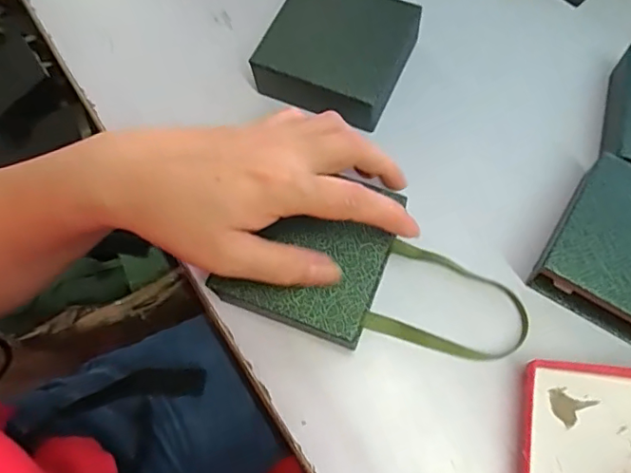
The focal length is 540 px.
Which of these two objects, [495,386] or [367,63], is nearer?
[495,386]

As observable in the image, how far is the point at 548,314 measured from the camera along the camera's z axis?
1.040ft

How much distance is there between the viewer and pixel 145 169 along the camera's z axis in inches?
10.76

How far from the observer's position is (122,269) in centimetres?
69.3

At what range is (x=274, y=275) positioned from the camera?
0.286m

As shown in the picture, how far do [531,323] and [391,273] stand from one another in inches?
3.52

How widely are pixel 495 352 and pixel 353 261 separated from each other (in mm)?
101

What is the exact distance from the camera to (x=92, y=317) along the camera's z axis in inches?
24.83

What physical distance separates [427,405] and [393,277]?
0.253 ft

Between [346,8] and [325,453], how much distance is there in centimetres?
29.5

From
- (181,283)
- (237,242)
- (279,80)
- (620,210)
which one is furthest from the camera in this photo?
(181,283)

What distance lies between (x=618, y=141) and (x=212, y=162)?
0.806ft

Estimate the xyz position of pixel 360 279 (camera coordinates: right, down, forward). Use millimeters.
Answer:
(26, 24, 301)

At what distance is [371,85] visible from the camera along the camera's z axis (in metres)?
0.382

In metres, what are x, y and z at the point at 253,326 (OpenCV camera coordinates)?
(-0.037, 0.055, 0.336)

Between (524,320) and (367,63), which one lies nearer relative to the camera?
(524,320)

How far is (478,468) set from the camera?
29.5 cm

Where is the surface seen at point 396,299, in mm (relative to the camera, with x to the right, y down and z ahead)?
(50, 39, 329)

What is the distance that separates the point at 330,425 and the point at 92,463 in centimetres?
17.7

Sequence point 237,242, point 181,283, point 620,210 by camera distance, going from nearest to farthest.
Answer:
point 237,242
point 620,210
point 181,283

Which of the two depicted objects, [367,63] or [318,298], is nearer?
[318,298]

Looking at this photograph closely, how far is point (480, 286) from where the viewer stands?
327 millimetres

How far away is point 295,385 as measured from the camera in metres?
0.321
